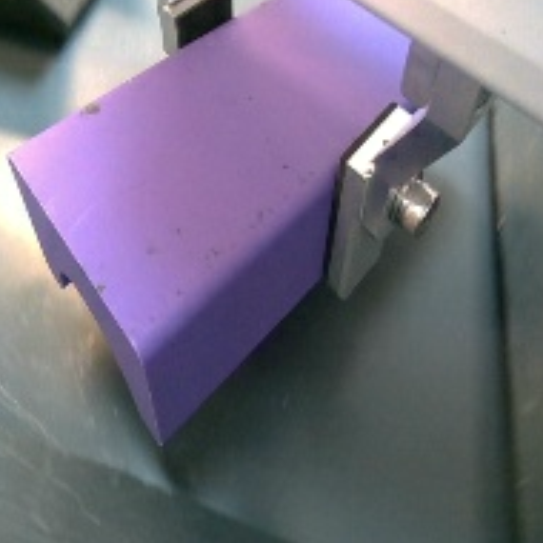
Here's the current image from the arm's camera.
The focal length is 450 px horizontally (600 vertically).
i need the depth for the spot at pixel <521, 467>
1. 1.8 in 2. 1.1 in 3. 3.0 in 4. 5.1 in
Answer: 4
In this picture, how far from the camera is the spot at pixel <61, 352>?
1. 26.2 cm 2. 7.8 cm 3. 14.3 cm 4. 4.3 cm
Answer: 3
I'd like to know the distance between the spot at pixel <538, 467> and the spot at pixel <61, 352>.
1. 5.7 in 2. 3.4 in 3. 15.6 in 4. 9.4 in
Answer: 1
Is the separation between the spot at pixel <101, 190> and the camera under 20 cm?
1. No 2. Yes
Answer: 2
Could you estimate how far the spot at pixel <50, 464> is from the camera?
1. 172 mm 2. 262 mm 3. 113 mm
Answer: 3
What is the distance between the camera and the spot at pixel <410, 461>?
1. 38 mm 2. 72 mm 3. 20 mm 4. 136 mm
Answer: 4
